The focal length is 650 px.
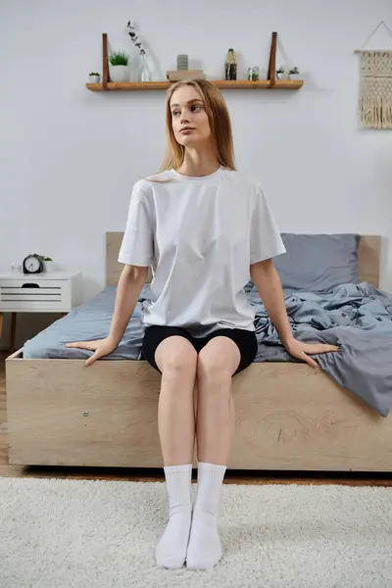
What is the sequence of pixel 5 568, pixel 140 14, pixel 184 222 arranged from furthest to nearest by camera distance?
pixel 140 14
pixel 184 222
pixel 5 568

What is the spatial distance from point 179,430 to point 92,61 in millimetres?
2817

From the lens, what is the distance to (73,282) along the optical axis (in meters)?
3.65

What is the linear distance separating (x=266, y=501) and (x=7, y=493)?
762 mm

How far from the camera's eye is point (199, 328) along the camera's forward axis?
183 centimetres

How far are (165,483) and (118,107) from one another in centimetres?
248

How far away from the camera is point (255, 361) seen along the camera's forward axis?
6.61 feet

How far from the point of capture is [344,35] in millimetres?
3713

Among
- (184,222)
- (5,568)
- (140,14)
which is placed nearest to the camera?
(5,568)

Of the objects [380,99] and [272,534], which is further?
[380,99]

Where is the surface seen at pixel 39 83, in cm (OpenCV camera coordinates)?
(-91, -122, 381)

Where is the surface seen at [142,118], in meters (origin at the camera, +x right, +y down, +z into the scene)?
(-0.31, -1.03, 3.81)

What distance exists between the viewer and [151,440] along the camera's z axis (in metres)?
2.06

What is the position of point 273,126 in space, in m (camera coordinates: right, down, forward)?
(0.45, -0.97, 3.79)

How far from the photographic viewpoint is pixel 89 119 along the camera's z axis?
383cm

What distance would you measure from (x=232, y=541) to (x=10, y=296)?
7.53 feet

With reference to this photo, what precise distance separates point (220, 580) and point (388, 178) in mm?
2879

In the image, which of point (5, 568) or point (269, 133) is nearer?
point (5, 568)

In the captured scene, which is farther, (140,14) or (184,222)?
(140,14)

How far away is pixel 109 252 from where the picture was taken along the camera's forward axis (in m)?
3.86

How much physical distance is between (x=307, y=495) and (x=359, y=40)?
276 cm

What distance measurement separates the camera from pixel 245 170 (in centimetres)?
385

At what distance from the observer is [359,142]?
3.79m
